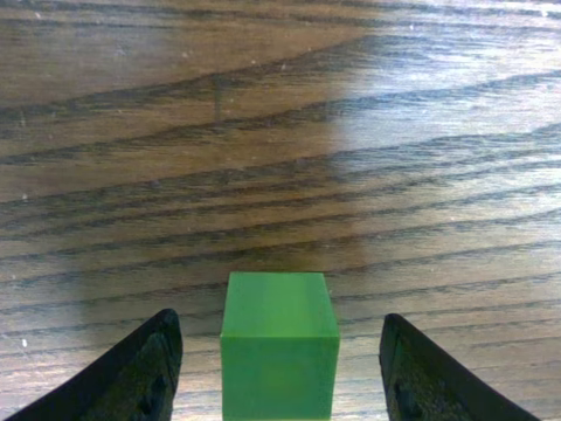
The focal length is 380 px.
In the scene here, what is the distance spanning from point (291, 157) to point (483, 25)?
0.052 meters

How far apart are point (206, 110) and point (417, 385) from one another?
74 millimetres

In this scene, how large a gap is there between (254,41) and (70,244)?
2.72 inches

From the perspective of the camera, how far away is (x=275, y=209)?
9.9 cm

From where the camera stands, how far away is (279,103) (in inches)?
3.51

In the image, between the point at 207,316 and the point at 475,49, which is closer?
the point at 475,49

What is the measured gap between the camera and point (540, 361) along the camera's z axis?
122 millimetres

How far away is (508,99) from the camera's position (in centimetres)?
9.2

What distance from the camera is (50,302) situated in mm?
105

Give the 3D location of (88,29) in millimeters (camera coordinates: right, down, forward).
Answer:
(-42, -39, 82)

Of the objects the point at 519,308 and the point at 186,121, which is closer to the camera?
the point at 186,121

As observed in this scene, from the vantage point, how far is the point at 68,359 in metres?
0.112

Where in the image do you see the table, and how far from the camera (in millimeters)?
(256, 117), 90 millimeters

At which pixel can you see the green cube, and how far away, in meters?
(279,350), 0.080 meters

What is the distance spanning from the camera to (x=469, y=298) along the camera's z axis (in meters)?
0.112

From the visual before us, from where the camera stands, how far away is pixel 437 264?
0.352 ft

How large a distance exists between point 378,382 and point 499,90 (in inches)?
3.61

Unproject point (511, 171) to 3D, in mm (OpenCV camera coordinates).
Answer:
(59, -10, 98)
